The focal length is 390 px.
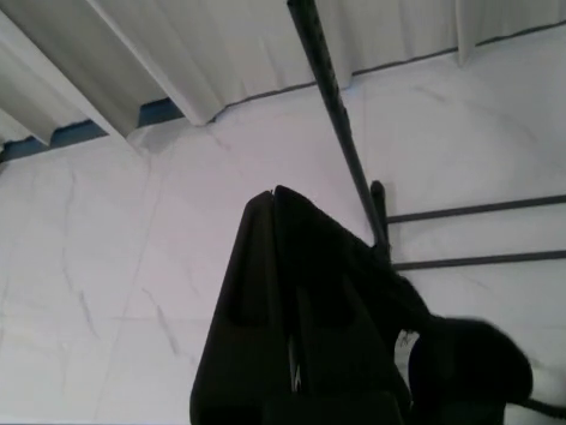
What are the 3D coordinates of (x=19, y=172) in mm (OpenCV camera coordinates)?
(-1342, -205, 1841)

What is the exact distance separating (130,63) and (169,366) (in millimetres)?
1082

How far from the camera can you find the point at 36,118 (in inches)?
67.05

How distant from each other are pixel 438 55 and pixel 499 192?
1.747 ft

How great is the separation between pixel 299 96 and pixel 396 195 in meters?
0.555

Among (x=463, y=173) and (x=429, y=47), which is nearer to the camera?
(x=463, y=173)

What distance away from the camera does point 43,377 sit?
1.202 metres

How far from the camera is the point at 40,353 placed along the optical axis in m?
1.255

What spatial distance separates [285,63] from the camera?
1.378m

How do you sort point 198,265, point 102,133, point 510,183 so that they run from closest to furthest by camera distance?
point 510,183, point 198,265, point 102,133

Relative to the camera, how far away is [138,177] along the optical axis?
1.536 m

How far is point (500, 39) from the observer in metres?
1.268

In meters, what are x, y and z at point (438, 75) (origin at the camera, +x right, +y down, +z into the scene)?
(0.483, -0.433, 1.287)

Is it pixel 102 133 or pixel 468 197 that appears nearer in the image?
pixel 468 197

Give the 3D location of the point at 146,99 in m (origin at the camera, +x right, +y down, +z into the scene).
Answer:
(-0.576, -0.476, 1.589)

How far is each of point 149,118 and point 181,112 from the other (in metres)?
0.159

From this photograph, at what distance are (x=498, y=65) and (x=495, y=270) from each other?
65.1 centimetres

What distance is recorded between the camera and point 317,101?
1410 millimetres

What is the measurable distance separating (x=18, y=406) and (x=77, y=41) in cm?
124.0

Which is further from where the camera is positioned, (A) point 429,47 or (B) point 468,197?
(A) point 429,47

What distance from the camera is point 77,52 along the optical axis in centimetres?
129.1

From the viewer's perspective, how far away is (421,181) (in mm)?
1133

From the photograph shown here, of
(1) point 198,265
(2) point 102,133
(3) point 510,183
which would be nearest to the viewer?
(3) point 510,183
